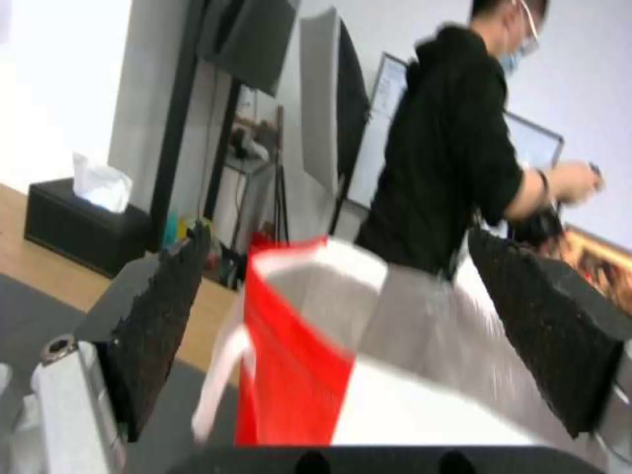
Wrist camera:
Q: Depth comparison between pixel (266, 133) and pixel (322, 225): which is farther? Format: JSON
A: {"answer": "pixel (322, 225)"}
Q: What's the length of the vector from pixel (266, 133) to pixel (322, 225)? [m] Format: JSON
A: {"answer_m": 0.86}
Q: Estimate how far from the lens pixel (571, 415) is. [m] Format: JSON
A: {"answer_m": 0.08}
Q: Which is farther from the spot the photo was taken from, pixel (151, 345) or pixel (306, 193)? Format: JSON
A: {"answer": "pixel (306, 193)"}
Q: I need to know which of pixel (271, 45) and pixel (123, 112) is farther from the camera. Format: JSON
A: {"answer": "pixel (271, 45)"}
